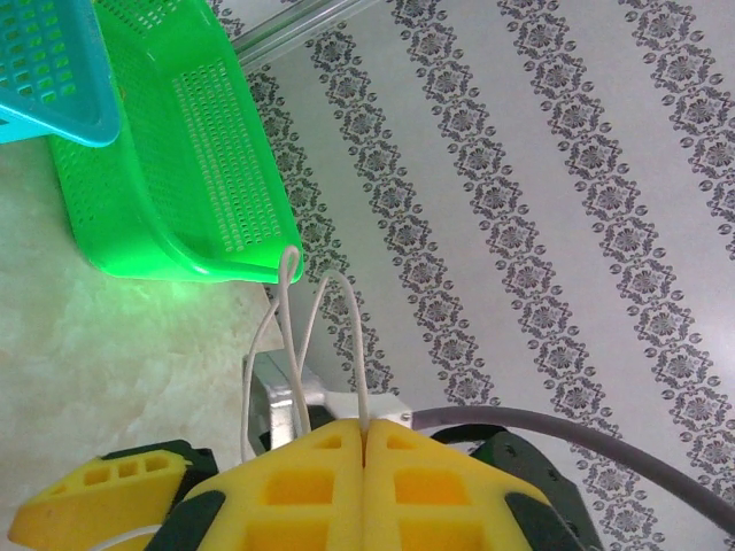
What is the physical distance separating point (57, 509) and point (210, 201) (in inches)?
16.31

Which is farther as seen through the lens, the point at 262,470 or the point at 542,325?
the point at 542,325

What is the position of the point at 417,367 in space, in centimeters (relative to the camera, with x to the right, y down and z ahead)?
(8.5, 13.1, 66.8)

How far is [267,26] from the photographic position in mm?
664

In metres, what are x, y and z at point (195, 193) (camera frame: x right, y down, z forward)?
(-0.195, -0.102, 0.536)

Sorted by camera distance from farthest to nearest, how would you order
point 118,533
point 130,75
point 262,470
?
point 130,75
point 118,533
point 262,470

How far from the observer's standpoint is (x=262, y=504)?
63 millimetres

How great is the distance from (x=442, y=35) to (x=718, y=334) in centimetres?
54.3

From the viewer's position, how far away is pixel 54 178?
13.96 inches

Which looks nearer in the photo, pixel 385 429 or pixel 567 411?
pixel 385 429

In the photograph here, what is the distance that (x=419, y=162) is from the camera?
653 millimetres

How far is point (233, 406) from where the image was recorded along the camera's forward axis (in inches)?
18.21

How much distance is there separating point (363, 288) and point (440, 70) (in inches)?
13.09

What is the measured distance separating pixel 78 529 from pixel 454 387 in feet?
1.769

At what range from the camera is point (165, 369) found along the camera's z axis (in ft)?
1.290

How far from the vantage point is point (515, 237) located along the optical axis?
2.056 feet

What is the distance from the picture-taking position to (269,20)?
0.660 meters
